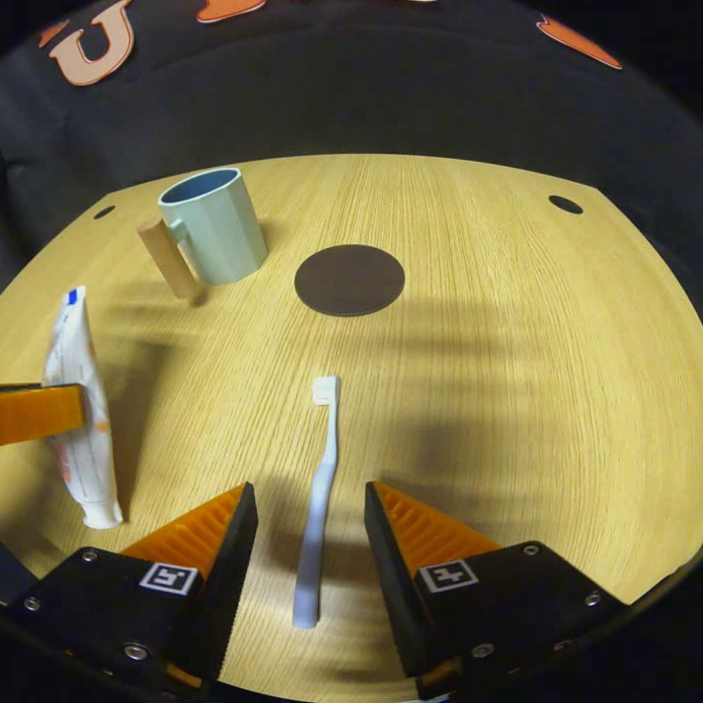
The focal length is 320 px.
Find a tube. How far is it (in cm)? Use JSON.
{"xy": [87, 460], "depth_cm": 14.6}
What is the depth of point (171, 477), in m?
0.175
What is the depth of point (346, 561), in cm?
13.1
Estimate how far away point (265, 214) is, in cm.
34.2
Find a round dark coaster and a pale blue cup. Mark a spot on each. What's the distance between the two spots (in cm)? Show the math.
Round dark coaster: at (349, 279), depth ≈ 24.7 cm
Pale blue cup: at (214, 226), depth ≈ 22.6 cm
Gap across the image ≈ 11.5 cm
Depth gap = 24.7 - 22.6 = 2.1 cm
Straight-line distance = √(gap across the image² + depth gap²) = √(11.5² + 2.1²) = 11.7 cm
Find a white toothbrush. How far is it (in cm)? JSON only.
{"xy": [320, 482], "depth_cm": 15.8}
